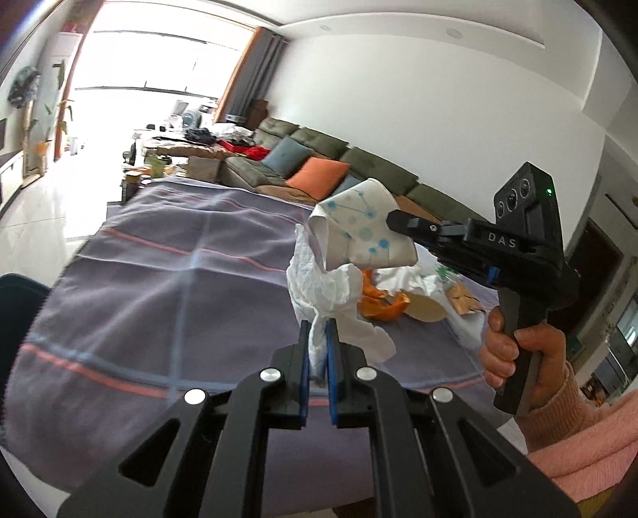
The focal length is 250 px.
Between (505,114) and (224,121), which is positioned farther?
(224,121)

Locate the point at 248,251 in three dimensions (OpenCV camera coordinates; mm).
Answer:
(-82, -15, 271)

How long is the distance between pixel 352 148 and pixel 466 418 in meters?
2.27

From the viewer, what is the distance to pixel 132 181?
76.7cm

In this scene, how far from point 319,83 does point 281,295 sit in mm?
3161

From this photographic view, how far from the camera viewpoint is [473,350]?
0.29 meters

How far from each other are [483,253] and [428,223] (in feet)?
0.17

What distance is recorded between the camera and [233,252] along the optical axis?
25.6 cm

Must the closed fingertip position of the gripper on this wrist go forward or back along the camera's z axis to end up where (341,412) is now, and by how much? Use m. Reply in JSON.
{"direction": "back", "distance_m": 0.063}

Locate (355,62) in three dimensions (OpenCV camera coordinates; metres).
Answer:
(0.394, -2.281, 2.055)

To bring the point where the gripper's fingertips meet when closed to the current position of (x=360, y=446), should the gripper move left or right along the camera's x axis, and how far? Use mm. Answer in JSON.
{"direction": "right", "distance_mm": 27}

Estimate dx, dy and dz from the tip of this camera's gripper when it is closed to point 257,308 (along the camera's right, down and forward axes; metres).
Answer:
(-0.053, 0.002, 0.072)

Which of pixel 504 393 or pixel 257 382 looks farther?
pixel 504 393

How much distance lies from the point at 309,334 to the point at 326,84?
10.331 feet

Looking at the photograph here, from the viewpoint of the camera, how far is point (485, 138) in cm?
141.2

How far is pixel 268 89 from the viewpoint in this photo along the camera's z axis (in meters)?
3.09

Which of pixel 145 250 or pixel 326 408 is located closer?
pixel 326 408

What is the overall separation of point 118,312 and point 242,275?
11.7 cm

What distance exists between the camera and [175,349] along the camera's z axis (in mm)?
137

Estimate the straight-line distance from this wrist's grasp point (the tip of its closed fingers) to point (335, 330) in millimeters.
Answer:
26

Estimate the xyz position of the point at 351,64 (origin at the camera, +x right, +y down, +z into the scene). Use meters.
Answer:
(0.353, -2.288, 2.095)

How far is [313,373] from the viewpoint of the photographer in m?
0.10

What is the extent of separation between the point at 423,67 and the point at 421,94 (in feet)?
1.11

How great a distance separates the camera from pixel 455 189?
164.0 cm

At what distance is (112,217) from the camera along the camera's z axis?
206 millimetres

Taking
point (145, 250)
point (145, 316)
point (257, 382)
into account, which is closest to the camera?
point (257, 382)

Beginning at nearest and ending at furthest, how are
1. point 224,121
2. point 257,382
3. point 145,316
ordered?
point 257,382
point 145,316
point 224,121
